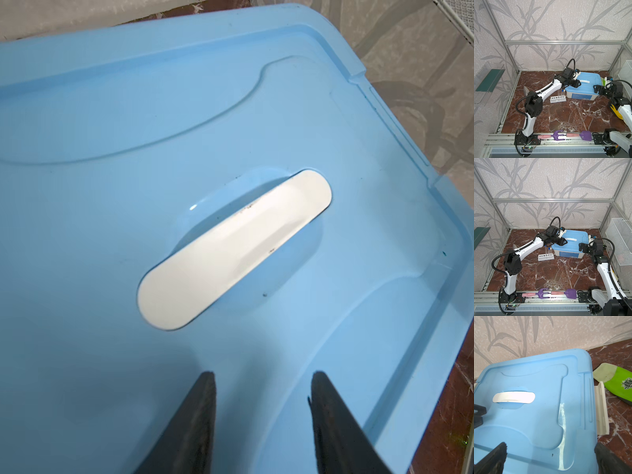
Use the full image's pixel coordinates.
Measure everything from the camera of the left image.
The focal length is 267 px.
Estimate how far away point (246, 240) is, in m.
0.122
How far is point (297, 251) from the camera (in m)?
0.134
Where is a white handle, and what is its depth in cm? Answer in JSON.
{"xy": [235, 250], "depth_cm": 11.8}
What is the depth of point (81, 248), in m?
0.099
